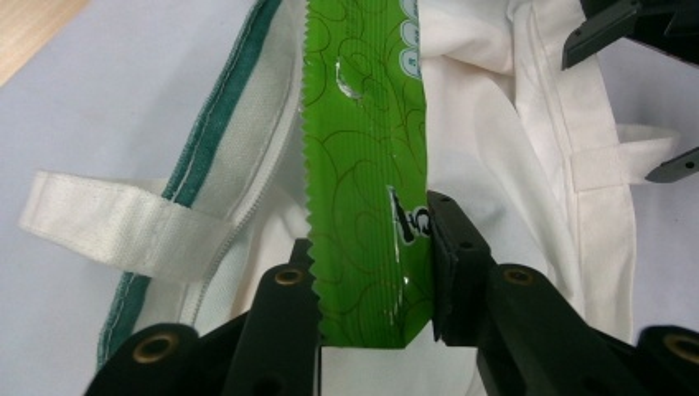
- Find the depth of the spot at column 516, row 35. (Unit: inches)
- approx. 9.3 inches
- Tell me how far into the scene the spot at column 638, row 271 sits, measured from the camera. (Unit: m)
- approx. 0.241 meters
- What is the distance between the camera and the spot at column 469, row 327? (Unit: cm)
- approx. 8.5 centimeters
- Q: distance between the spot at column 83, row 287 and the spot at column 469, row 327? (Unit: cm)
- approx. 20.5 centimeters
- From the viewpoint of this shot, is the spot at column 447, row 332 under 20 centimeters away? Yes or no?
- yes
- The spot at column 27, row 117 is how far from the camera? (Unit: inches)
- approx. 8.7 inches
